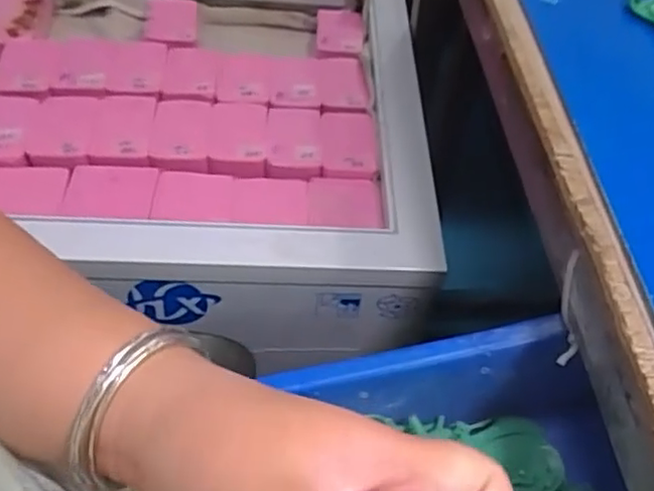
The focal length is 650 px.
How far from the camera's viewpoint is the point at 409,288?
464 millimetres

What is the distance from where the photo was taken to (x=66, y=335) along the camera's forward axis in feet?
0.778

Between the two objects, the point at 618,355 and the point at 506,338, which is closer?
the point at 618,355

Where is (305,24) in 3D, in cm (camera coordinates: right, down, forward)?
(-2.1, -23.1, 69.7)

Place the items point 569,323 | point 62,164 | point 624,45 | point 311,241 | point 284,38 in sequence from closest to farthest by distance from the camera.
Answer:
point 569,323, point 624,45, point 311,241, point 62,164, point 284,38

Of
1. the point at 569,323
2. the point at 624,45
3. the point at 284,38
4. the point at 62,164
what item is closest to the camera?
the point at 569,323

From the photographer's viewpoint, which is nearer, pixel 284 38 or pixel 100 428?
pixel 100 428

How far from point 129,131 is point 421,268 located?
26.0cm

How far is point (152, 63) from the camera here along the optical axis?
1.930ft

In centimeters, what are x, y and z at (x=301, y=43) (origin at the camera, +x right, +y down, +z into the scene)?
(-2.5, -20.9, 69.0)

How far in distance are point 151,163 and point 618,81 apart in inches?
13.55

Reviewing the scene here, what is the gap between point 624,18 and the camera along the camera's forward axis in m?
0.376

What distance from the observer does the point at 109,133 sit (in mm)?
529

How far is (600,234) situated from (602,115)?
0.103 m

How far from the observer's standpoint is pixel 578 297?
0.935 ft

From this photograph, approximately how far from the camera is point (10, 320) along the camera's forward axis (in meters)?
0.239

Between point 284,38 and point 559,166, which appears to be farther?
point 284,38

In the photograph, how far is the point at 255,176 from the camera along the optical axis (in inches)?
20.83

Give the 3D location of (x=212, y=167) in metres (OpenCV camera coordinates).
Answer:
(-0.091, -0.061, 0.526)

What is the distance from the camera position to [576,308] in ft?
0.938

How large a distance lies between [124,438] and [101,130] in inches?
14.89

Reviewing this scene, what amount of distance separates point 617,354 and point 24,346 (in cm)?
22.6

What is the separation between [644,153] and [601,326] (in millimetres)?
104
